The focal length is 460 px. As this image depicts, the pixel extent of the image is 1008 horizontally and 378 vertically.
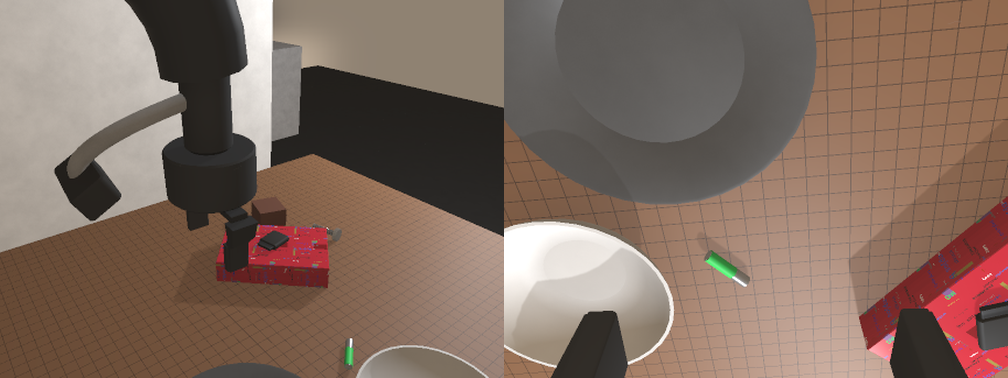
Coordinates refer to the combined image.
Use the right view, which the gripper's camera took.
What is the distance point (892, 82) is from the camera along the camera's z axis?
0.308 metres

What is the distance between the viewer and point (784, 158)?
33.9 cm

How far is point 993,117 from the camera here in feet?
1.056

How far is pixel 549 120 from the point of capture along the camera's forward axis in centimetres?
30.9

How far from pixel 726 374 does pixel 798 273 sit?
0.153 meters

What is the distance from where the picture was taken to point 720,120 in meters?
0.317

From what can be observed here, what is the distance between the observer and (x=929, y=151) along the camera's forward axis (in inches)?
13.25

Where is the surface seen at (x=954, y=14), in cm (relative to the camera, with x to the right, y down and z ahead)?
(12.6, -11.1, 28.4)

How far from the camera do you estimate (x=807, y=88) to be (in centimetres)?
29.3

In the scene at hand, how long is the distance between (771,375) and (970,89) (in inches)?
13.20

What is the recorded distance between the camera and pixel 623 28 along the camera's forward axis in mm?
284

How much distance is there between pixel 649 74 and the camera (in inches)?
11.80

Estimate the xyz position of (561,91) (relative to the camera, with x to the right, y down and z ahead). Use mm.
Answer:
(-129, -65, 304)

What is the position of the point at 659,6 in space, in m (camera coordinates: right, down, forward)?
(-0.059, -0.112, 0.277)
